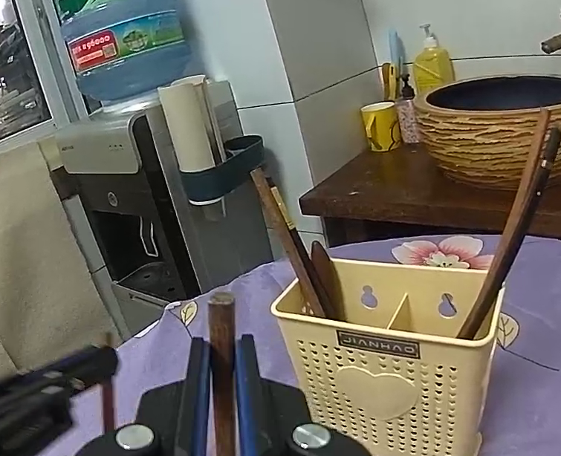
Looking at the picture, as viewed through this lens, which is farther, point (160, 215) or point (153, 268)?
point (153, 268)

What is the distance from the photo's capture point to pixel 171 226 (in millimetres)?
885

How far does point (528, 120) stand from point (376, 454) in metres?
0.546

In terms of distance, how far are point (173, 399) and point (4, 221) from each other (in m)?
1.011

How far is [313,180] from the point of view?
0.969m

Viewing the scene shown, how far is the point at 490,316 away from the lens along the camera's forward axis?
0.260 metres

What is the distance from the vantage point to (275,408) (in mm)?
93

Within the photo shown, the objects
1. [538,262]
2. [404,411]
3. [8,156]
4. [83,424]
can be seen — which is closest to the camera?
[404,411]

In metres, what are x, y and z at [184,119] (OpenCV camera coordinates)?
(-0.168, -0.195, 0.784)

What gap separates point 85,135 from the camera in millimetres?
873

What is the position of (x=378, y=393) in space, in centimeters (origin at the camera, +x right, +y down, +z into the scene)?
(6.5, 10.6, 27.5)

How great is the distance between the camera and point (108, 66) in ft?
2.687

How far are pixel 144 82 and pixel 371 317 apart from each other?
0.739 m

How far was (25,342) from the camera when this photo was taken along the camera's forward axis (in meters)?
0.957

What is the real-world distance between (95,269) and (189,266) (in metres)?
0.335

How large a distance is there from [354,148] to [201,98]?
0.437 metres

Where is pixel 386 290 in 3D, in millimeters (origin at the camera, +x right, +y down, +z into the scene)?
(76, 44, 319)

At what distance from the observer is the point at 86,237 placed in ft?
3.525

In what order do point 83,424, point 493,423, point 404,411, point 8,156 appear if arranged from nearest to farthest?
1. point 404,411
2. point 493,423
3. point 83,424
4. point 8,156

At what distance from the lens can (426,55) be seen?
99.9cm

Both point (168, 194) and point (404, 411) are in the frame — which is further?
point (168, 194)

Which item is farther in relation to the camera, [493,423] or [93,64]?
[93,64]

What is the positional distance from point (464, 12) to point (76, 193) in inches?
41.43
